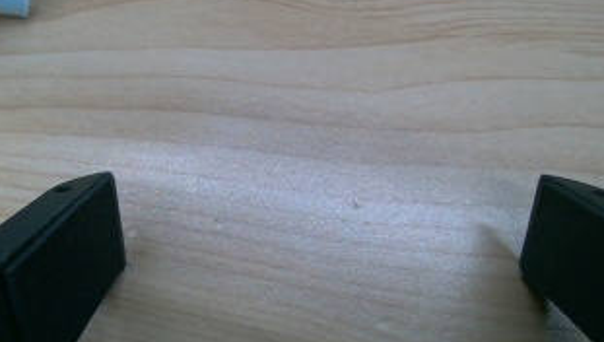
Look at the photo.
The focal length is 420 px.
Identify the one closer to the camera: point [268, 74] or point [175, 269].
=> point [175, 269]
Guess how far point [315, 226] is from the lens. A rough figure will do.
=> 10 cm
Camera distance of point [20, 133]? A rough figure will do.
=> 11 cm
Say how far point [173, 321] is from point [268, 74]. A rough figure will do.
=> 7 cm
